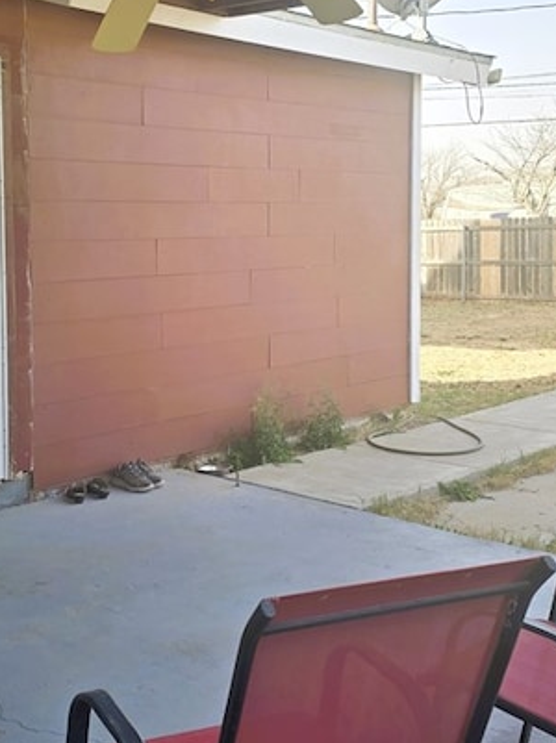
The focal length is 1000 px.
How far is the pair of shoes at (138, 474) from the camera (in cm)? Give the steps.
Edges: (111, 486), (159, 474)
True size ≈ 25.8 cm
Apparent size = sqrt((159 - 111)^2 + (486 - 474)^2) = 49 px
Depth = focal length * true size / apparent size = 1000 * 25.8 / 49 = 526.5 cm
